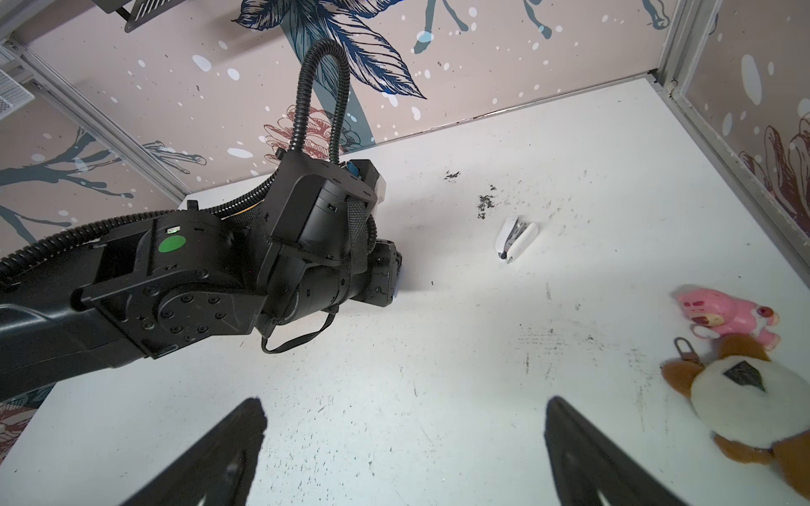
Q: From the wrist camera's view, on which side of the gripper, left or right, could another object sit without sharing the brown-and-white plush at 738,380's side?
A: left
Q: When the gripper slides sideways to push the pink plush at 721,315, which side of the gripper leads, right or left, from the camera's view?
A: right
